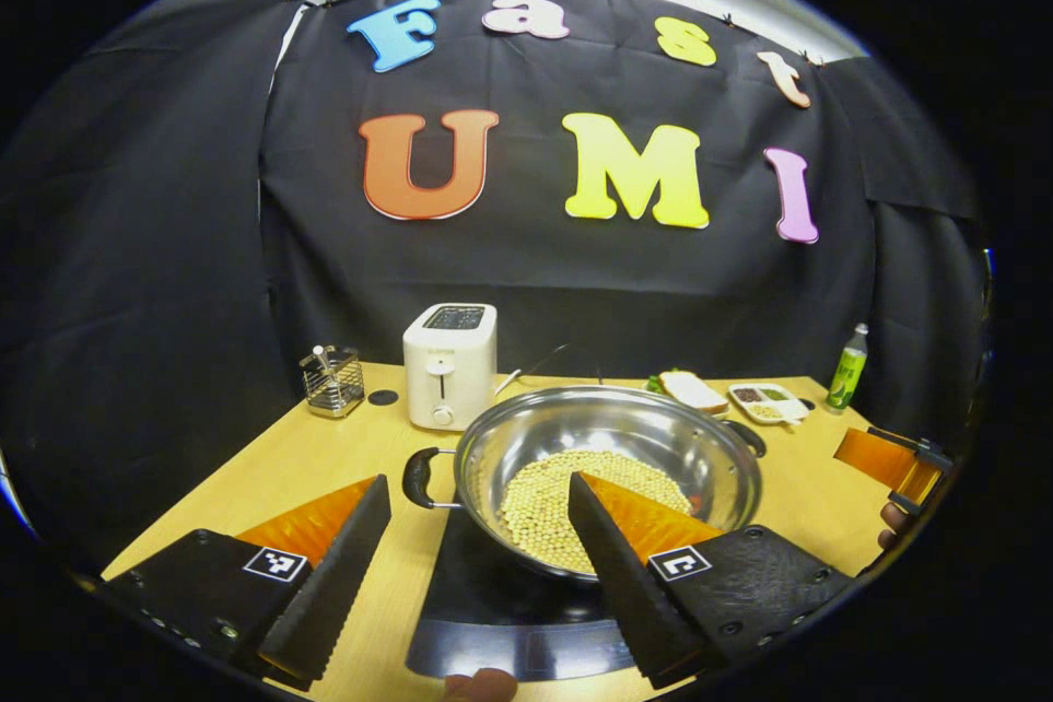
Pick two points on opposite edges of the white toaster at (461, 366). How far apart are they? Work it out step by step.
True size ≈ 12.4 cm
Edges: (405, 366), (495, 366)
Size in the image = 495 − 405 = 90 px
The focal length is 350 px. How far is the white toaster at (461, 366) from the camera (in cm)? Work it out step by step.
Distance from the camera = focal length × true size / size in the image = 350 × 12.4 / 90 = 48.2 cm
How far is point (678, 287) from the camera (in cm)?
75.3
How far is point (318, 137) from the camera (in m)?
0.686
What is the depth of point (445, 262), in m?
0.775
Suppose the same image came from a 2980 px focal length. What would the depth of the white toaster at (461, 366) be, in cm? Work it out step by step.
Distance from the camera = focal length × true size / size in the image = 2980 × 12.4 / 90 = 410.6 cm
